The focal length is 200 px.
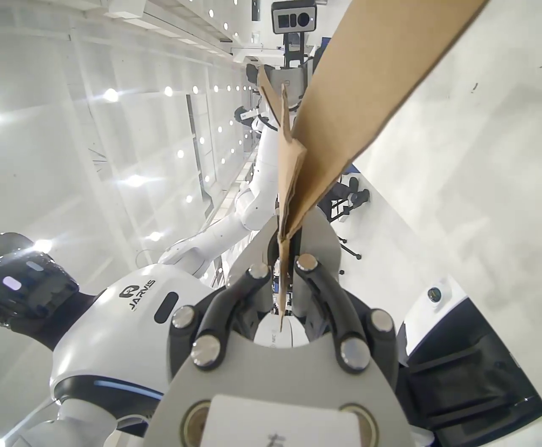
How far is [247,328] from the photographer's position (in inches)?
3.18

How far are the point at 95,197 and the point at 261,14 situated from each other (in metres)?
6.443

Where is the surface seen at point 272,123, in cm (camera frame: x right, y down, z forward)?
(-1.0, -21.7, 46.7)

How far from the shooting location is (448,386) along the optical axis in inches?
21.05

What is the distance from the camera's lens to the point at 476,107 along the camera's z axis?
22.8 cm

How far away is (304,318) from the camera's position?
0.094 meters

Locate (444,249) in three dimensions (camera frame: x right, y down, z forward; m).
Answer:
(0.221, 0.043, 0.266)

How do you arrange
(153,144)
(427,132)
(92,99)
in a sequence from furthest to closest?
(153,144) → (92,99) → (427,132)

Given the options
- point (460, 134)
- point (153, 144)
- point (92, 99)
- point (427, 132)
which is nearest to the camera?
point (460, 134)

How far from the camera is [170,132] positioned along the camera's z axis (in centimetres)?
497.2

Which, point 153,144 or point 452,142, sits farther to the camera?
point 153,144

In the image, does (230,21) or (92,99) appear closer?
(92,99)

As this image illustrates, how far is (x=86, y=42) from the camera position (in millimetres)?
3063

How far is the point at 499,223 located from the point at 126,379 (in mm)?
524

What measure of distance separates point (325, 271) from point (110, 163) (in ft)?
16.062

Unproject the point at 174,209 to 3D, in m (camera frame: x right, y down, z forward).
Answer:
(-2.656, -0.213, 5.229)

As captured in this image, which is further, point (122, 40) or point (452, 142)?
point (122, 40)

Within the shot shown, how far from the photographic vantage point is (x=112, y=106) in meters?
3.611

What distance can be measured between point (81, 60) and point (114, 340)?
5.016 meters

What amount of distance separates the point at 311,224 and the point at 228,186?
7.242 m

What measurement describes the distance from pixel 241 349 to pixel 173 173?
19.221ft

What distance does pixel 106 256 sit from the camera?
364.4 centimetres

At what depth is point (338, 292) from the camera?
0.256 feet
